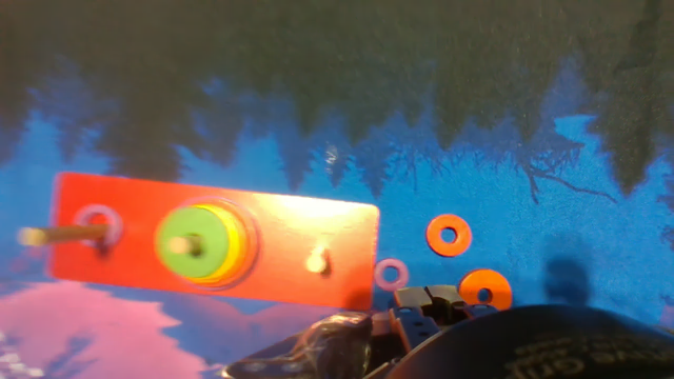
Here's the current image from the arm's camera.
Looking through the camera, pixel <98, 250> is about 27 cm away.
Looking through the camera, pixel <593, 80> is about 28 cm away.
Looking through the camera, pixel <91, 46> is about 28 cm away.
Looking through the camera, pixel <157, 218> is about 27 cm away.
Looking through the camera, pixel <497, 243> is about 28 cm away.
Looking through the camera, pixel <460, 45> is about 28 cm away.
